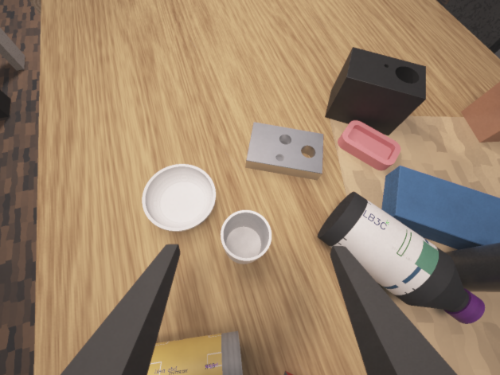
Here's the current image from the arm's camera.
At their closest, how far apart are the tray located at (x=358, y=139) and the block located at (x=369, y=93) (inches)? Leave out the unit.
0.2

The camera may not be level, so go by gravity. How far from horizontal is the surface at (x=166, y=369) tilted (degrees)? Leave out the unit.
31

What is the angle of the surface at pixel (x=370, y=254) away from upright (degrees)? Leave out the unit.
40

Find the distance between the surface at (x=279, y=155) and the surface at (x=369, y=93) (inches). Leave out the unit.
5.5

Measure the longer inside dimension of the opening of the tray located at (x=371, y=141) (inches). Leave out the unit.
2.5

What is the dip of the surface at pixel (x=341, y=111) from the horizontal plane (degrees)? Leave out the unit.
90

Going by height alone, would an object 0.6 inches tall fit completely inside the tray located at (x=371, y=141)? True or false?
false

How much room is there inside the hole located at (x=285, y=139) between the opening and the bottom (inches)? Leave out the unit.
0.6

